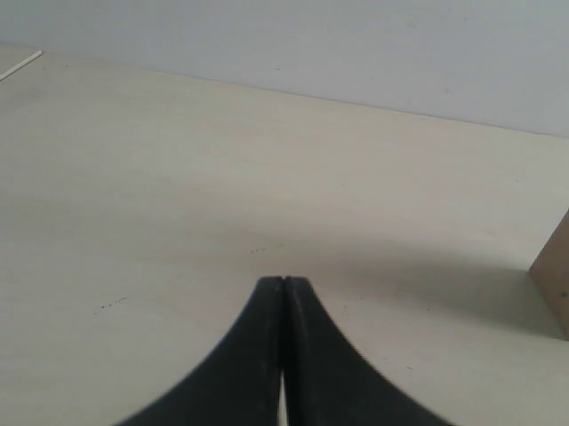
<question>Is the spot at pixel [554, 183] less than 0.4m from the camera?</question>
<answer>no</answer>
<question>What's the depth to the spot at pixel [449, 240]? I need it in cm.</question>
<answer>43.1cm</answer>
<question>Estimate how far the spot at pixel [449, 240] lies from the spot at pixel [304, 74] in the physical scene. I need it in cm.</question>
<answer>33.3cm</answer>
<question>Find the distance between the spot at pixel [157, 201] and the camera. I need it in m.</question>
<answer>0.411m</answer>
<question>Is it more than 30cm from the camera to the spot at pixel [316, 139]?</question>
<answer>yes</answer>
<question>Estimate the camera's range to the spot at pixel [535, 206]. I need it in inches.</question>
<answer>19.9in</answer>
